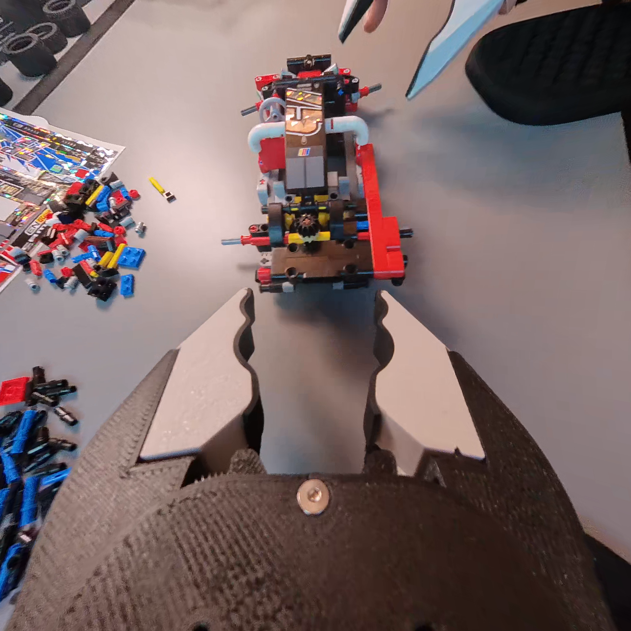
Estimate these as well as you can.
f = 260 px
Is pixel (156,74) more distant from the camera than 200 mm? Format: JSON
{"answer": true}

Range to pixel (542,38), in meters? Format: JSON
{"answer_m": 0.246}

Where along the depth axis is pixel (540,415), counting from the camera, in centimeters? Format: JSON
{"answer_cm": 15.5}

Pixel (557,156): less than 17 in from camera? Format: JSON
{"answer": true}

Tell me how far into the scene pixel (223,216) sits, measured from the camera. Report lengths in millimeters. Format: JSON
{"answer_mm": 224}

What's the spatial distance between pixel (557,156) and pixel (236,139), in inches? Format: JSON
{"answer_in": 11.2}

